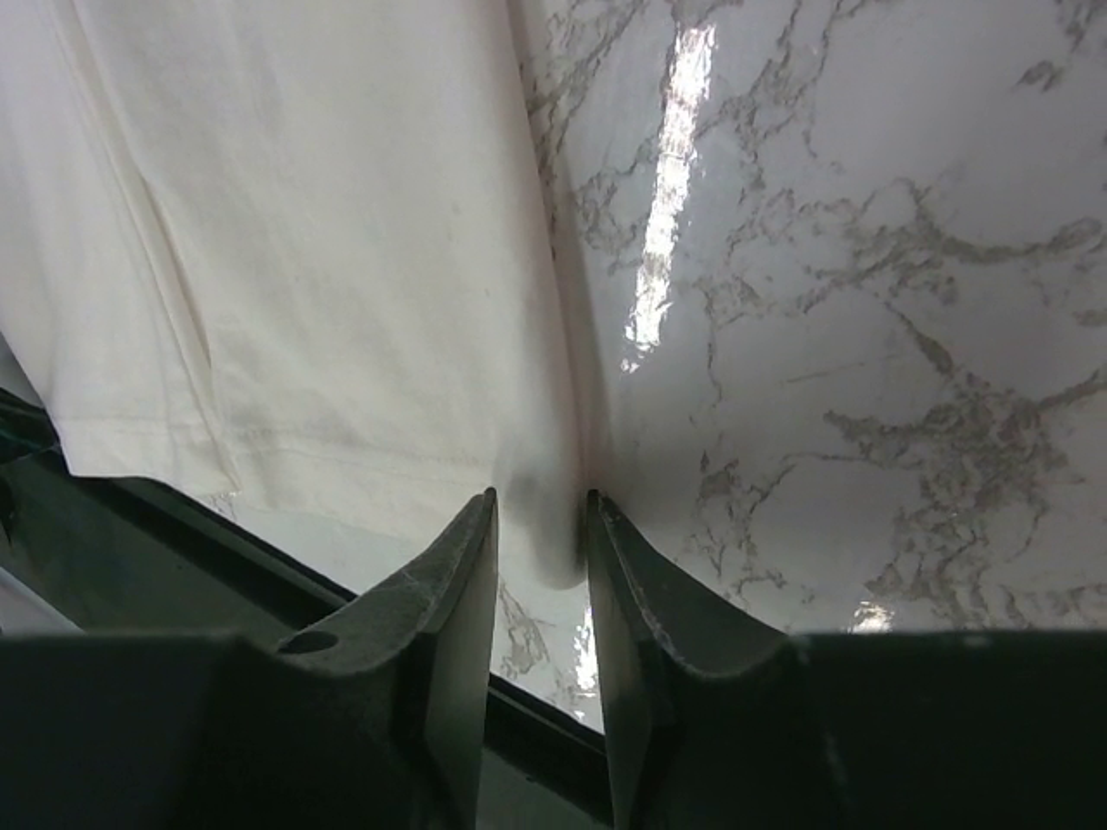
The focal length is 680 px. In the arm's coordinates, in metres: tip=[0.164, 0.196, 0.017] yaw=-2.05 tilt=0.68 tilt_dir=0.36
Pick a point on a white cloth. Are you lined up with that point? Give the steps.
White cloth: pixel (279, 289)
Going straight down, the gripper lands at: (546, 507)
Gap right in the image ~ -0.076 m
Gap up in the image ~ 0.040 m
Image right, in the arm's axes = (cos(yaw), sin(yaw)) = (cos(-2.05), sin(-2.05)) = (-0.461, -0.887)
Image up, in the arm's axes = (-sin(yaw), cos(yaw)) = (0.887, -0.461)
Move = gap right * image right + gap up * image up = -0.076 * (-0.461, -0.887) + 0.040 * (0.887, -0.461) = (0.071, 0.049) m
Target = tip + move = (0.164, 0.196) + (0.071, 0.049) = (0.235, 0.245) m
Distance to move = sqrt(0.071**2 + 0.049**2) = 0.086 m
Lined up (within 0.02 m)? 0.086 >= 0.02, so no
